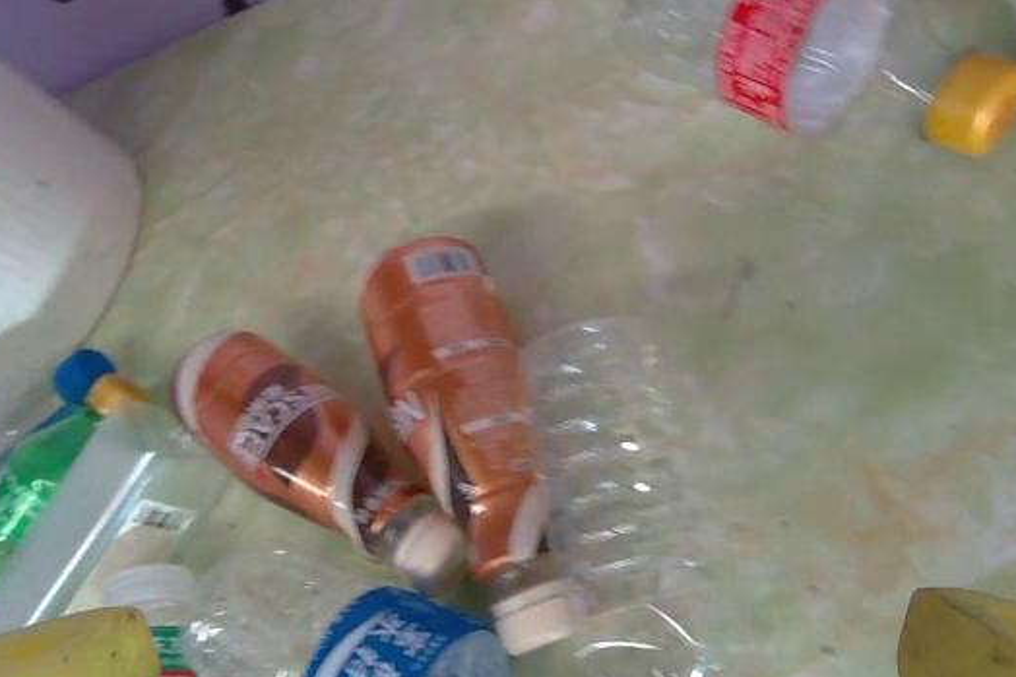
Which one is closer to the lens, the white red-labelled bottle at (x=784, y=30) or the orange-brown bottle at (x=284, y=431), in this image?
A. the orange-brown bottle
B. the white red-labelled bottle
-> B
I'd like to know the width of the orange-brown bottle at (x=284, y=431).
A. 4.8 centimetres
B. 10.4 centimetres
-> A
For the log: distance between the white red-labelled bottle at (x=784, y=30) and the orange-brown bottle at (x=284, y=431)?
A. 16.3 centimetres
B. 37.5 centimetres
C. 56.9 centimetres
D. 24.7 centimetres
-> D
